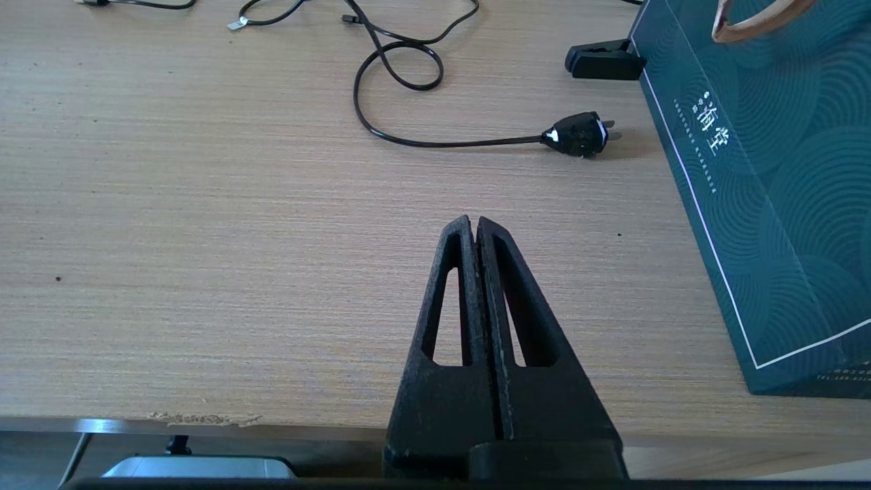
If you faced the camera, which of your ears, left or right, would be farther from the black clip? Right.
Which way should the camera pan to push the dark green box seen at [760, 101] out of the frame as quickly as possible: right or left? Left.
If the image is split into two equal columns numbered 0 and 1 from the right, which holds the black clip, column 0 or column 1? Column 0.
